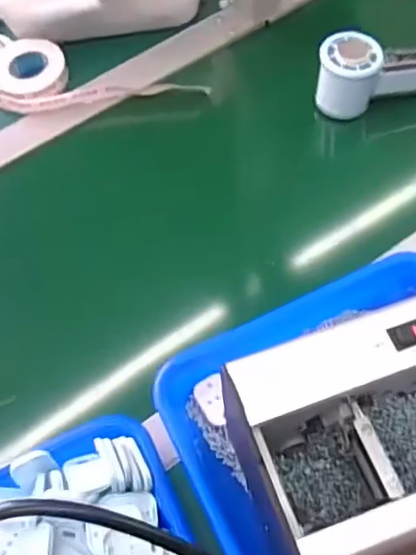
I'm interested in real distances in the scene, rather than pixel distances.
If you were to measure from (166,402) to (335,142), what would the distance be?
0.353 meters

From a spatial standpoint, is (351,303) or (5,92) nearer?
(351,303)

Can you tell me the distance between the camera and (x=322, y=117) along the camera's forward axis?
2.134ft

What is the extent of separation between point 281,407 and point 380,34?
2.504 ft

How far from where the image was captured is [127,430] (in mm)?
462

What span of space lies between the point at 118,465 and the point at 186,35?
47.4cm

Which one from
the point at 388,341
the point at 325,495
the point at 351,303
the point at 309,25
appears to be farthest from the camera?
the point at 309,25

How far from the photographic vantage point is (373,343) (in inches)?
13.66

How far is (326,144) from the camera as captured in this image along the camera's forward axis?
0.676 meters

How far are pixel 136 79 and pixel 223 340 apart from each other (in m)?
0.322

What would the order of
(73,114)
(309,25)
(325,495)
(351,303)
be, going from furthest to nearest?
1. (309,25)
2. (73,114)
3. (351,303)
4. (325,495)

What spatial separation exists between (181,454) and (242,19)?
47.3 centimetres

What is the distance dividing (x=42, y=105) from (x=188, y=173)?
29.7 cm

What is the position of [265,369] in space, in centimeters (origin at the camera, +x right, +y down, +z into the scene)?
(3.2, 5.1, 34.4)

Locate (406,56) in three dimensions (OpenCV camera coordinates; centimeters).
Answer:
(19.0, -21.0, 61.5)

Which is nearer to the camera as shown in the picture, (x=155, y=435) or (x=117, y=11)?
(x=155, y=435)

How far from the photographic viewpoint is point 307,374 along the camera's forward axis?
34.3cm

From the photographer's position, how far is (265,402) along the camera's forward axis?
33.3cm

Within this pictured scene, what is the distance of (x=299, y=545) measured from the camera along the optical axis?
29.4 cm

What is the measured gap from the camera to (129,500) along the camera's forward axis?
1.420 feet

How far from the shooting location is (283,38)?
2.979ft

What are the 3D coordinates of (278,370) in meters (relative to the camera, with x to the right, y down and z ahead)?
(0.039, 0.051, 0.344)

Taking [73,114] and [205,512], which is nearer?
[205,512]
